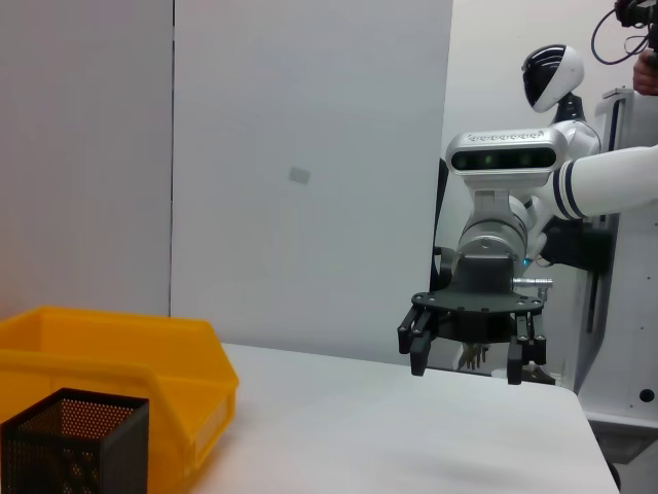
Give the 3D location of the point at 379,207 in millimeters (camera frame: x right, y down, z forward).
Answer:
(86, -63, 927)

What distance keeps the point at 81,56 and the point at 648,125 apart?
1.84 metres

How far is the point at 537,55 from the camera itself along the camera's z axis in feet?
7.30

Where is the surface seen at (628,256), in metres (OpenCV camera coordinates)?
(0.968, 0.022, 1.997)

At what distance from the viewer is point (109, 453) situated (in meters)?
0.41

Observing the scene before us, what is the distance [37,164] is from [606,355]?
6.240ft

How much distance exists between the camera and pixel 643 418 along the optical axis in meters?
2.06

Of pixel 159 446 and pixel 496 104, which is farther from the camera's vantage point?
pixel 496 104

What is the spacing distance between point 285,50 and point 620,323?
159.4cm

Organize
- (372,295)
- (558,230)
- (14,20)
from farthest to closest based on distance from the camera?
(558,230), (372,295), (14,20)

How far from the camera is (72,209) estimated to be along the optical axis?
0.73m

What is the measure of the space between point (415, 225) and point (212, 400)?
0.42m

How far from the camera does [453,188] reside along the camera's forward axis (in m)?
2.56

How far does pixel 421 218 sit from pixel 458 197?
5.593 ft

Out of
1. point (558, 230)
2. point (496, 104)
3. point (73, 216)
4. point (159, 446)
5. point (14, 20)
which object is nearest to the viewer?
point (159, 446)

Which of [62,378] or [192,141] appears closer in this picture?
[62,378]

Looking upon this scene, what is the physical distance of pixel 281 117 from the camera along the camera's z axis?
0.94m

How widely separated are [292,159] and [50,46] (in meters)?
0.37

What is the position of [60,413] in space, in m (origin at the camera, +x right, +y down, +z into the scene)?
(-0.197, 0.123, 0.476)

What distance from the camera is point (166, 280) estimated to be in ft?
3.23

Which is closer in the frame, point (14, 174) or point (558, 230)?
point (14, 174)

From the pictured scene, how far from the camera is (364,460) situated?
2.025 ft

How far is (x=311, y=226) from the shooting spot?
950 mm
